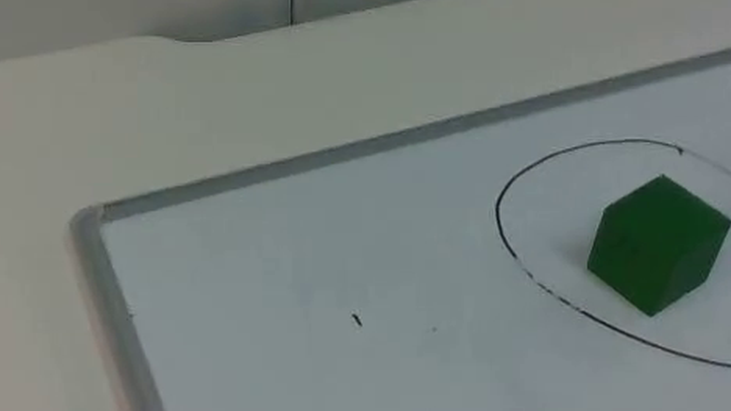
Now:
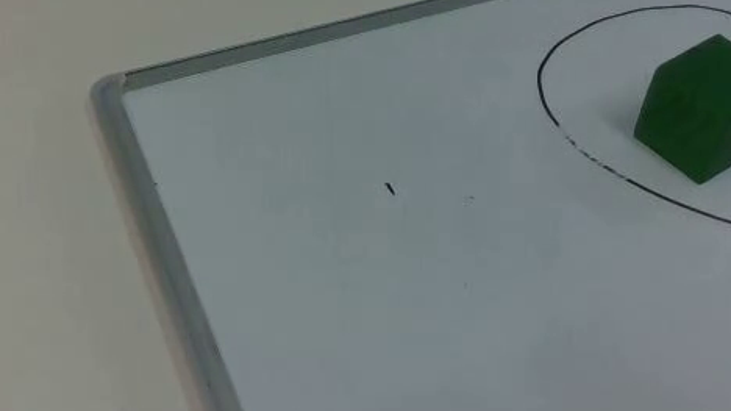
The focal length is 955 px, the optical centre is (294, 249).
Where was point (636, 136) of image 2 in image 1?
[590, 269]
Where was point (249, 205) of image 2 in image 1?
[220, 337]
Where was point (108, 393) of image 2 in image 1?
out of view
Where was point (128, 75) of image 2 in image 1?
[106, 207]
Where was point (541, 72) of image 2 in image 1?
[498, 206]
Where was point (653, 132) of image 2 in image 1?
[605, 266]
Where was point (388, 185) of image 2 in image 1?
[355, 316]
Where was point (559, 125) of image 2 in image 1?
[517, 258]
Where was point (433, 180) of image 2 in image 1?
[397, 311]
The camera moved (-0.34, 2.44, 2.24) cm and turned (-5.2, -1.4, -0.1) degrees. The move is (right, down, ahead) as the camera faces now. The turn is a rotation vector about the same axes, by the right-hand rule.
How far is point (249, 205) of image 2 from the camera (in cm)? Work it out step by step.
Match in image 1: (220, 337)
Lens distortion: small
Corrected for the turn = (220, 337) rotated by (5.2, 1.4, 0.1) degrees = (244, 250)
Disparity in y = 250 − 205 = 45 px
Pixels from centre = 250 − 249 = 1 px
Depth = (focal length × move down − pixels from centre × move ahead) / disparity = (955 × 2.44 − 1 × 2.24) / 45 = (2330.2 − 2.24) / 45 = 2327.96 / 45 = 51.7 cm
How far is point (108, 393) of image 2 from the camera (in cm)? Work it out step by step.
Match in image 1: out of view, so can't triangulate
Depth ≈ 44.5 cm
